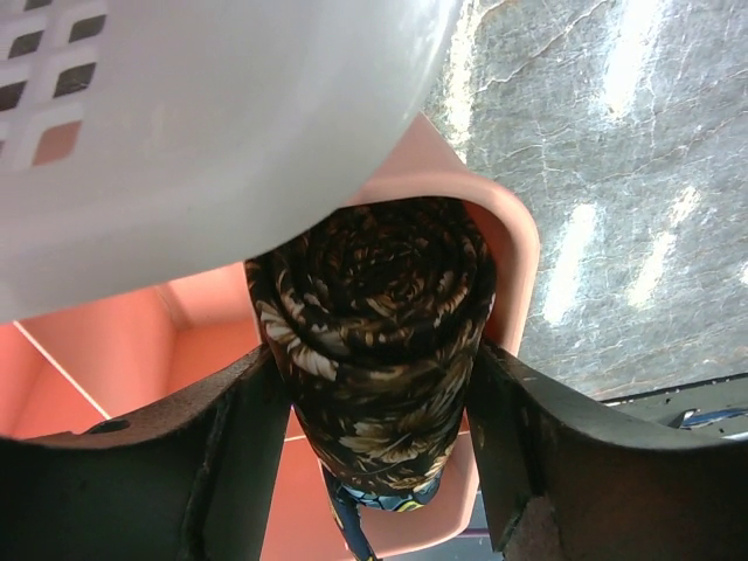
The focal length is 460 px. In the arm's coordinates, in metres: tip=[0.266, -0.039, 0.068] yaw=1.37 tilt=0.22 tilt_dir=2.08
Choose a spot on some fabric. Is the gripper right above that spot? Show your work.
Fabric: at (375, 303)
Where the gripper would land: (352, 228)
Gap right in the image ≈ -0.003 m
Gap up in the image ≈ 0.045 m (as if seen from straight overhead; perspective puts the point's pixel below the landing spot)
Image right, in the arm's axes = (cos(yaw), sin(yaw)) = (cos(1.37), sin(1.37)) = (0.199, 0.980)
Image up, in the arm's axes = (-sin(yaw), cos(yaw)) = (-0.980, 0.199)
Move = gap right × image right + gap up × image up = -0.003 × (0.199, 0.980) + 0.045 × (-0.980, 0.199) = (-0.045, 0.006) m
Target = tip + move = (0.266, -0.039) + (-0.045, 0.006) = (0.221, -0.033) m
Length of the move = √((-0.045)² + 0.006²) = 0.045 m
Lined up (within 0.02 m)? 0.045 ≥ 0.02, so no
